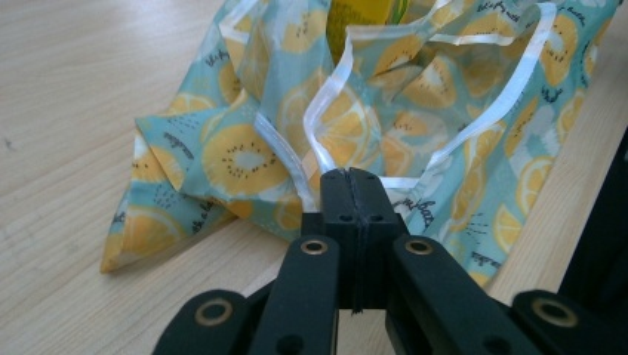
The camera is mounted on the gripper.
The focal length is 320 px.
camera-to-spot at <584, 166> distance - 8.9 inches
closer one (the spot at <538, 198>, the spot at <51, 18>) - the spot at <538, 198>
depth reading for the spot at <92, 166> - 7.9 inches
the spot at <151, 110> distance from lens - 9.2 inches
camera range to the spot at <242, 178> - 6.4 inches
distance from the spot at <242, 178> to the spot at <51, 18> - 11.8 inches
